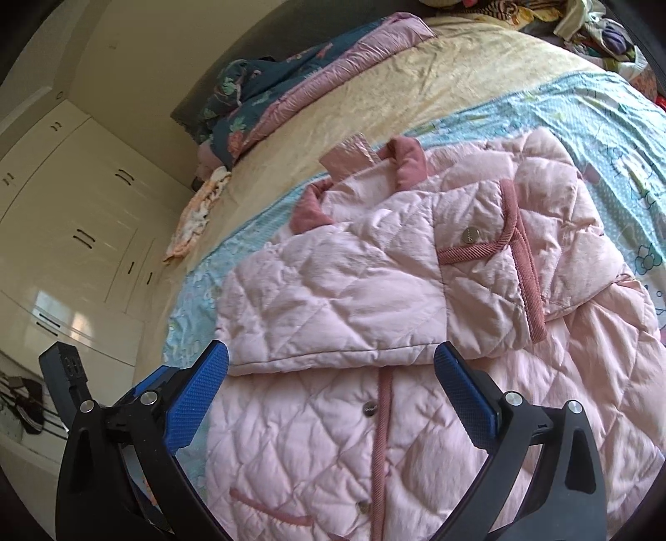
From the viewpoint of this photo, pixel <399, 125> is 441 mm away.
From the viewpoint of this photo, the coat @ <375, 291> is 213 mm away.
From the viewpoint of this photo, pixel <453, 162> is 269 mm away.
